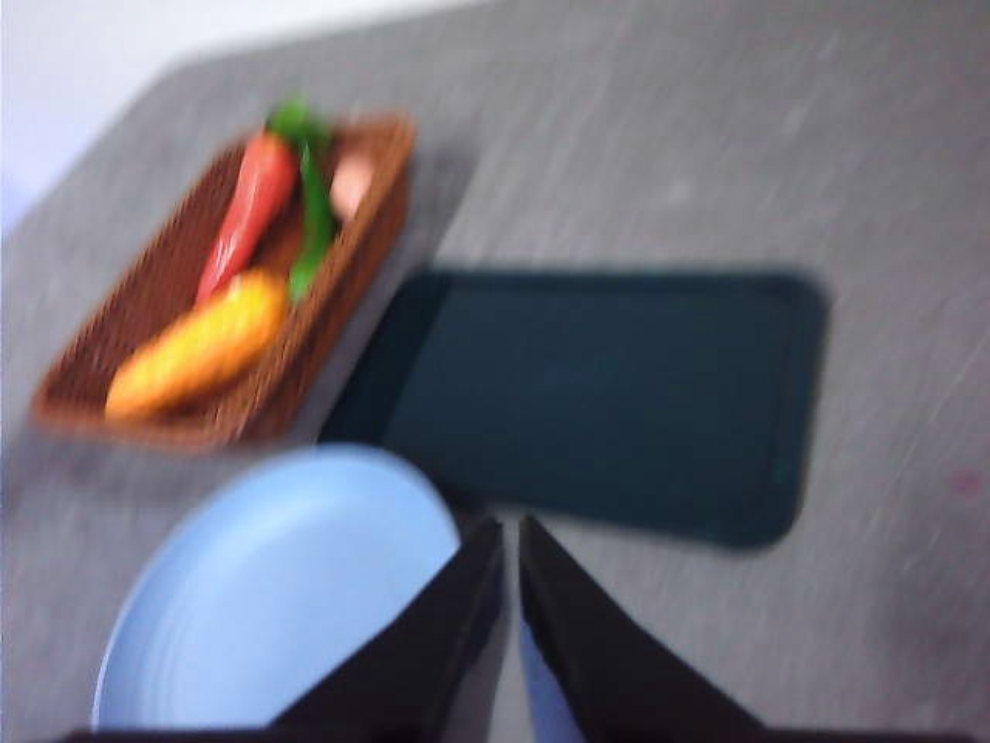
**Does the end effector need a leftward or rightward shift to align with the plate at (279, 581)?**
Pretty sure it's left.

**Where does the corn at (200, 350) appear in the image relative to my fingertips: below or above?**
In the image, the corn at (200, 350) is above the fingertips.

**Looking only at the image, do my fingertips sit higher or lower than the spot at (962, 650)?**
In the image, the fingertips appear higher than the spot at (962, 650).

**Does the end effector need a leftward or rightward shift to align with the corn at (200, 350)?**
Pretty sure it's left.

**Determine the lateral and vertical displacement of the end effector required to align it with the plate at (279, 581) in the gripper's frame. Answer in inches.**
Move 5 inches to the left and 6 inches down.

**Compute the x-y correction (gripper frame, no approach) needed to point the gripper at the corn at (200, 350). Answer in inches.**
To line the gripper up with the corn at (200, 350) in its own frame, it should move 8 inches to the left and 3 inches down.

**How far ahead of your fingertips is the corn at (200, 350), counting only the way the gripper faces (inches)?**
Something like 13 inches.

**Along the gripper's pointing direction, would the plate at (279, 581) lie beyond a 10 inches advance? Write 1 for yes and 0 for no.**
0

